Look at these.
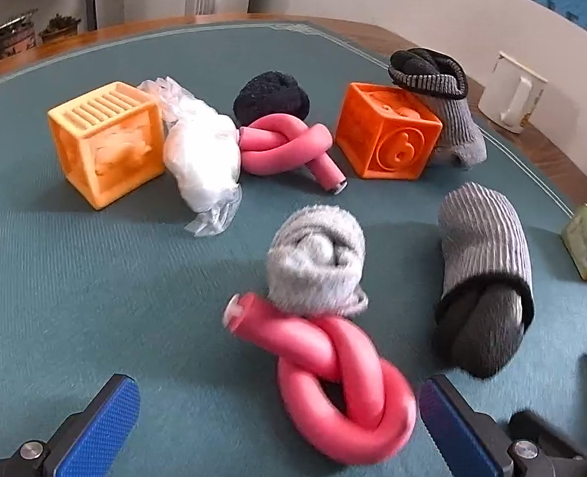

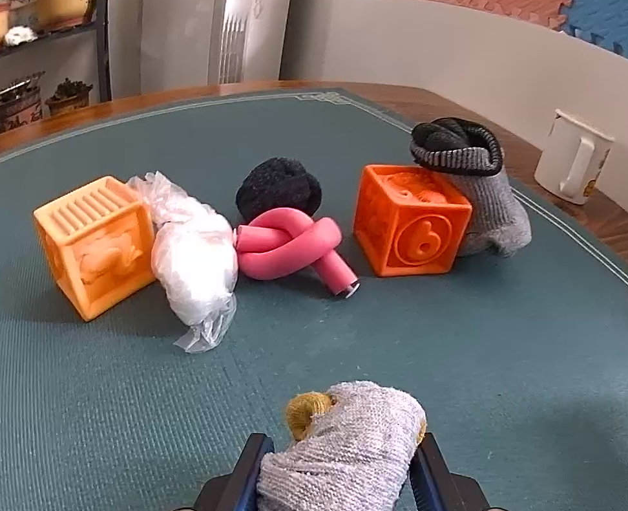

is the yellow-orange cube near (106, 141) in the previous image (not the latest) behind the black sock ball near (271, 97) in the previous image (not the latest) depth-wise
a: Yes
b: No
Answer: b
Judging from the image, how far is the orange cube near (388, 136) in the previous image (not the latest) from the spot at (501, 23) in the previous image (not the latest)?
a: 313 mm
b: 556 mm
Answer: b
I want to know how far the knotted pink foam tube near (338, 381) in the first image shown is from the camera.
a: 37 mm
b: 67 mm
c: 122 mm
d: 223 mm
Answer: c
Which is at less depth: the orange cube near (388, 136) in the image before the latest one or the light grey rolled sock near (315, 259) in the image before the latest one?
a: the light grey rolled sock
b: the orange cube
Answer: a
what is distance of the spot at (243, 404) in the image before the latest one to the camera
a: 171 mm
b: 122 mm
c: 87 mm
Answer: b
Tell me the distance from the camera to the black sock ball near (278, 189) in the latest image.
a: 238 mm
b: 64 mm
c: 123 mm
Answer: a
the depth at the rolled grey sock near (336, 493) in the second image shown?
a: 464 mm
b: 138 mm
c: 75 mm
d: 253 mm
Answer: c
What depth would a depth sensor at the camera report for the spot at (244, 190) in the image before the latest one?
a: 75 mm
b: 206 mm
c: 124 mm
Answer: b
